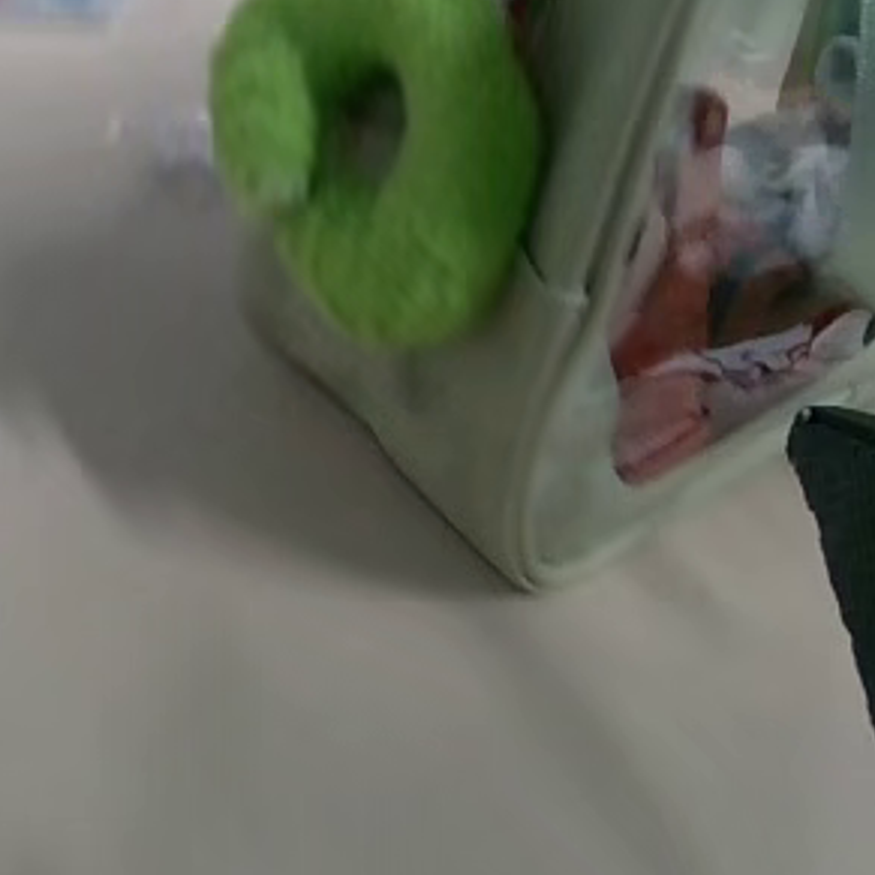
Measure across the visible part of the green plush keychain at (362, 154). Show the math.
True size: about 5.3 cm
Edge pixels: (236, 197), (533, 98)
Size in pixels = sqrt((533 - 236)^2 + (197 - 98)^2) = 313 px
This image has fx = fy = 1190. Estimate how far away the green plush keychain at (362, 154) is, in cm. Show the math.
Depth = focal length * true size / size in pixels = 1190 * 5.3 / 313 = 20.2 cm
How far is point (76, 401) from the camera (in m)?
0.245
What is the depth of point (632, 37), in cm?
17.6
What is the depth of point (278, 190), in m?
0.206
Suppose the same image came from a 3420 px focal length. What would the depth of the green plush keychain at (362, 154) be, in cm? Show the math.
Depth = focal length * true size / size in pixels = 3420 * 5.3 / 313 = 57.9 cm
